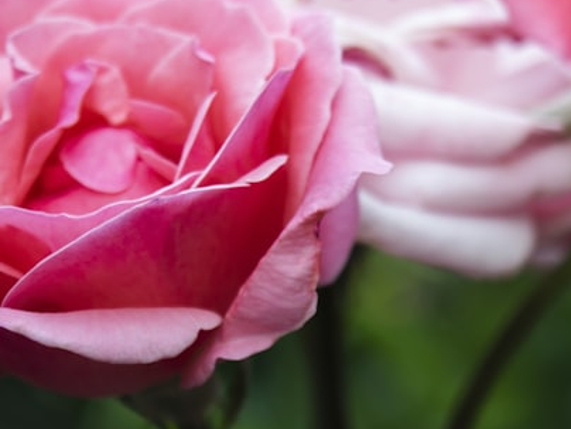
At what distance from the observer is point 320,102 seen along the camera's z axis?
223 mm

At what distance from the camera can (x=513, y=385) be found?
29.1 inches

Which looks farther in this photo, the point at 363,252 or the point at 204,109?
the point at 363,252

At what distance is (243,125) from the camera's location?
22 centimetres

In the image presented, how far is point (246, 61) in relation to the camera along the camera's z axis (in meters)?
0.23

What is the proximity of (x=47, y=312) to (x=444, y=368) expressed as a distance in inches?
18.4

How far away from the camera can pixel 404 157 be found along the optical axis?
27cm

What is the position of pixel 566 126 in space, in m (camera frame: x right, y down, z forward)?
(0.05, -0.02, 0.27)

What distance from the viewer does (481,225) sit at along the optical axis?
0.88 feet

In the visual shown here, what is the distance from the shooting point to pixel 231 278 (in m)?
0.23

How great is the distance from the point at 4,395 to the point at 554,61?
0.61m

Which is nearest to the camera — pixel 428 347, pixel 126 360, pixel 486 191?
pixel 126 360

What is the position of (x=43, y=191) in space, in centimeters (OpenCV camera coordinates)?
(-4, 0, 24)

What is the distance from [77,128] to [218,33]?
0.09 ft

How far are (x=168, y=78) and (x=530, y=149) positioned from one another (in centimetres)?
7

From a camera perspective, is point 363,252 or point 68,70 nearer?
point 68,70

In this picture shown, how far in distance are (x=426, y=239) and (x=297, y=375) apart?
0.46m

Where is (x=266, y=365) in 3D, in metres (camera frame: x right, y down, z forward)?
(-0.01, 0.08, 0.77)

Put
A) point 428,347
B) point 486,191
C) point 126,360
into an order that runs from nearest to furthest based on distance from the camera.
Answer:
point 126,360 < point 486,191 < point 428,347

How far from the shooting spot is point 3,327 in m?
0.21

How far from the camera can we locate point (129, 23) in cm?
25

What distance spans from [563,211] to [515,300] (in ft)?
1.47
